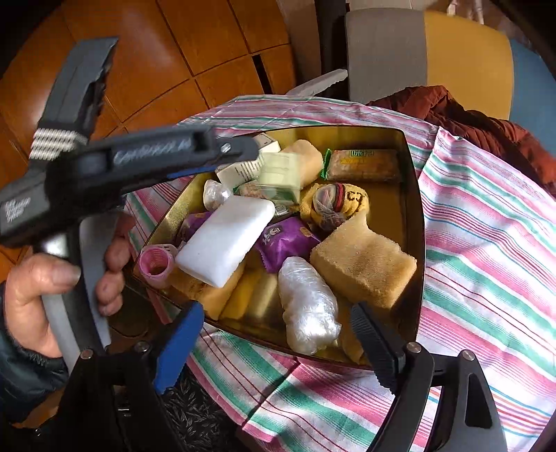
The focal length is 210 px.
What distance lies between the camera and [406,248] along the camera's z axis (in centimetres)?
18.4

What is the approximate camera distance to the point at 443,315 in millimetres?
139

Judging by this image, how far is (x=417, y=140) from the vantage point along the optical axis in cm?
27.7

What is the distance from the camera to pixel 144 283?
19.3cm

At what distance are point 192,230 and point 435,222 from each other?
11.34 inches

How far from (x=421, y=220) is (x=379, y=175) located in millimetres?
113

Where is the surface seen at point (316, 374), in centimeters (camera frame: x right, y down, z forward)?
(3.2, 10.6, 14.9)

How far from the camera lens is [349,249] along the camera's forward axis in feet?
0.483

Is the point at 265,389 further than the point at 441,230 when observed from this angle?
No

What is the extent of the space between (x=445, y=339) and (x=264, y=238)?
0.191 meters

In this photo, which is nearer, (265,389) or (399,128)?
(265,389)

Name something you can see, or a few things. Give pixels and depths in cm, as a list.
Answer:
- biscuit packet [361,163]: 24.5 cm
- tan sponge [365,268]: 13.2 cm
- pink roller [156,264]: 19.3 cm
- blurred pale green box [280,177]: 19.8 cm
- purple packet [285,240]: 18.8 cm
- gold tray [414,195]: 17.0 cm

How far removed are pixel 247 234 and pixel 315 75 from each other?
56.25 inches

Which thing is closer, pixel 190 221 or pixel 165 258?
pixel 165 258

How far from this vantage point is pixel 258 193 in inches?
10.29

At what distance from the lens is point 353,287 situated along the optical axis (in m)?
0.136

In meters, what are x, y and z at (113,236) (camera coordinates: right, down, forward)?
(-0.101, -0.004, 0.104)

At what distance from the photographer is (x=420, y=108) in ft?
1.188
